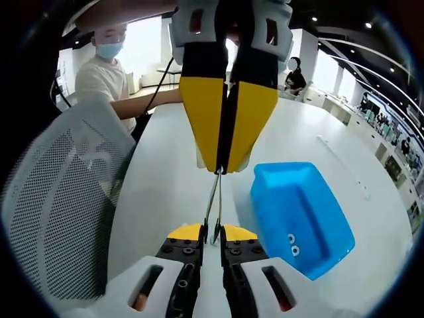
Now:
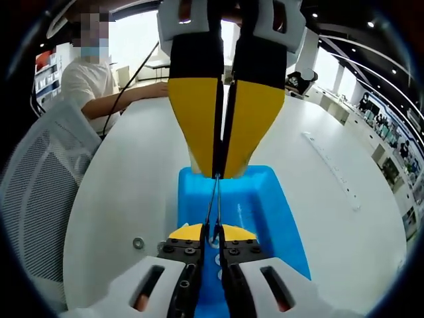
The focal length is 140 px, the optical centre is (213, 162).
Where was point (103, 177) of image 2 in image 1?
[150, 179]
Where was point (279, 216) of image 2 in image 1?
[322, 199]
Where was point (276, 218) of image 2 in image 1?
[320, 201]
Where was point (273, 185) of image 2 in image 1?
[315, 176]
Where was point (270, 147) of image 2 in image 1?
[297, 149]
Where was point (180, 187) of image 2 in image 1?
[258, 180]
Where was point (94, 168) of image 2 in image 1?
[135, 170]
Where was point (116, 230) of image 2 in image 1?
hidden
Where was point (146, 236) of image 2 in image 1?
hidden
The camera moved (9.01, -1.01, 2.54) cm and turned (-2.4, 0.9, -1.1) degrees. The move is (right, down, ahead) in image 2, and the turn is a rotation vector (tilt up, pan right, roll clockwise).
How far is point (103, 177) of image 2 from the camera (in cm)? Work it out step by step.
In image 1: (150, 179)
Lens distortion: too large to triangulate
Depth by eye ~ 19.7 cm
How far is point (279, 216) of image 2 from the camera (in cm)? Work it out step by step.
In image 1: (322, 199)
Lens distortion: too large to triangulate
Depth by eye ~ 14.6 cm
